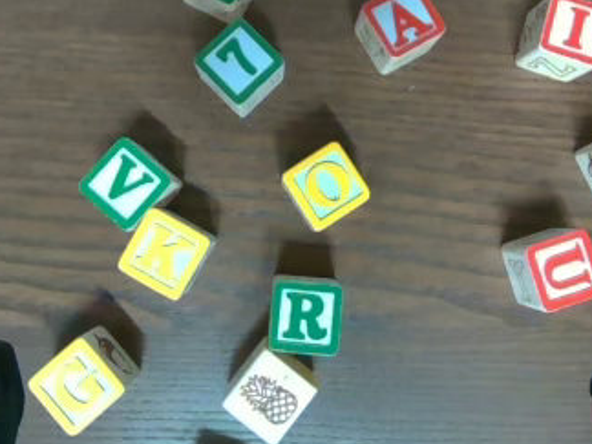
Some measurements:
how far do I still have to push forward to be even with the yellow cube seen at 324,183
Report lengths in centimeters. Approx. 15.9 centimeters.
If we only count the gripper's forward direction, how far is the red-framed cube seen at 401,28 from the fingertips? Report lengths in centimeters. Approx. 19.8 centimeters.
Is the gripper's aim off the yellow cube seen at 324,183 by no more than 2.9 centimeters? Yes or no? No.
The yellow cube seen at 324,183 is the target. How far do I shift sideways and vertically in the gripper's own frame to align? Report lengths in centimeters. Right by 1.0 centimeters, down by 4.8 centimeters.
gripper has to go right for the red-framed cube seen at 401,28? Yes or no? Yes.
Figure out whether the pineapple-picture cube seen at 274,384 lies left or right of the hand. Left.
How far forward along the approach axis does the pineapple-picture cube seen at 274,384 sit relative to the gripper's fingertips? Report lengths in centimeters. Approx. 11.3 centimeters.
